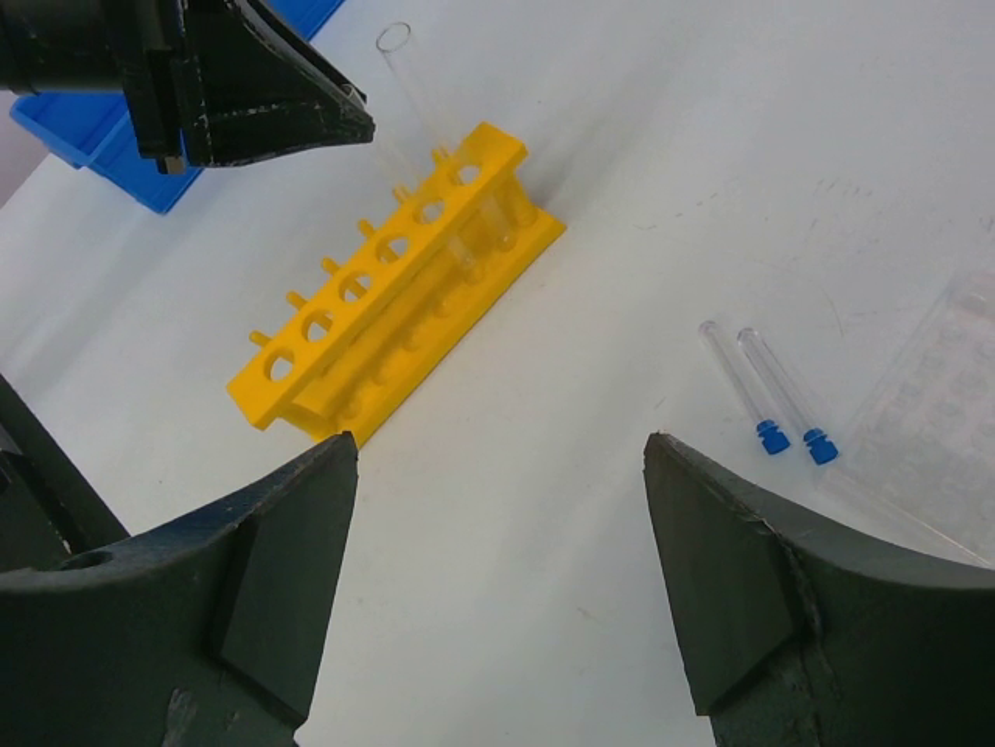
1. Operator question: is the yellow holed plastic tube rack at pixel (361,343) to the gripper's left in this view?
Yes
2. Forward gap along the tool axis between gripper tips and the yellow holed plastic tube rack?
7.4 inches
